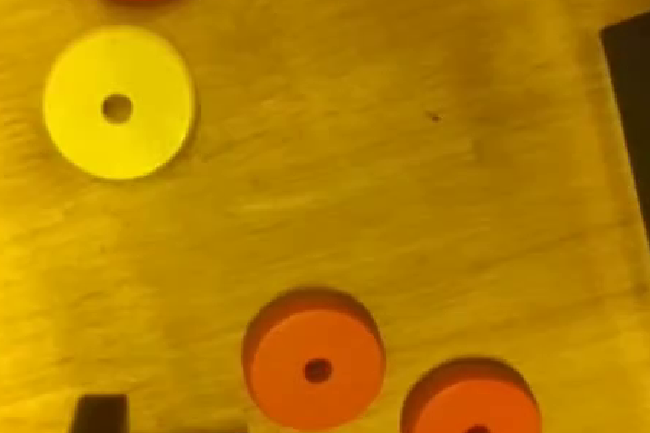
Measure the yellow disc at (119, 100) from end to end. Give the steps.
Physical size ≈ 3.5 cm
Opposite edges: (119, 26), (119, 179)
Apparent size = 179 − 26 = 153 px
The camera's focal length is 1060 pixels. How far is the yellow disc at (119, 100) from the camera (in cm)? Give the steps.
Depth = focal length × physical size / apparent size = 1060 × 3.5 / 153 = 24.2 cm
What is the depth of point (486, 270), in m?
0.28
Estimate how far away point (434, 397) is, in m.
0.28
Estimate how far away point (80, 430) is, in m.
0.14
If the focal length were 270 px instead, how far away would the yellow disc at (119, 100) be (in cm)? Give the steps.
Depth = focal length × physical size / apparent size = 270 × 3.5 / 153 = 6.2 cm
